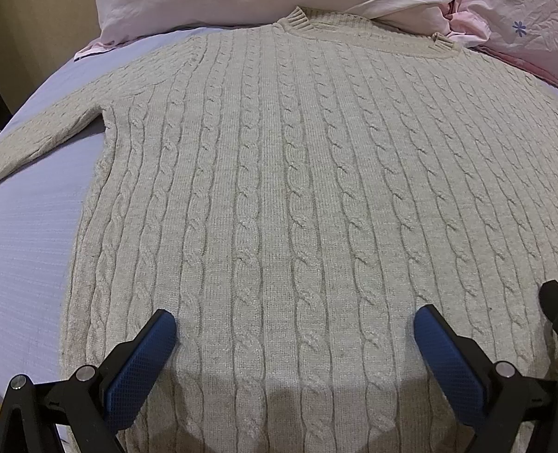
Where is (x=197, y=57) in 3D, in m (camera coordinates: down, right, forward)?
(-0.152, -0.074, 0.218)

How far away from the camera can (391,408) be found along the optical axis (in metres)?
0.09

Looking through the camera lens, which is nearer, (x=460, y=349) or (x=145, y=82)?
(x=460, y=349)

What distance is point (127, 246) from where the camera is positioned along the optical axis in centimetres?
12.3

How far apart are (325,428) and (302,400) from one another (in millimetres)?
15

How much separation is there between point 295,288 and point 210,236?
0.146 ft

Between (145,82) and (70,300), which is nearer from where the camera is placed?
(70,300)

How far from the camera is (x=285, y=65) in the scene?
20.6 cm

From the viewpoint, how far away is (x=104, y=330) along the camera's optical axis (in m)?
0.10

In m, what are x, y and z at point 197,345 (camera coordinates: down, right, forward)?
(0.046, -0.032, 0.101)

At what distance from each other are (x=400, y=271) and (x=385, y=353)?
0.04m

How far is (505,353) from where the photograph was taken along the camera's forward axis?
0.293ft

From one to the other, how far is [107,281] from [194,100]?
0.13 m

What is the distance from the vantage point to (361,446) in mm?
79

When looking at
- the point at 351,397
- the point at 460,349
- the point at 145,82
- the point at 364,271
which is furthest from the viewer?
the point at 145,82

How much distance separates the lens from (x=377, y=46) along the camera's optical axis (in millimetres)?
237

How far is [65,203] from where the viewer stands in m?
0.15
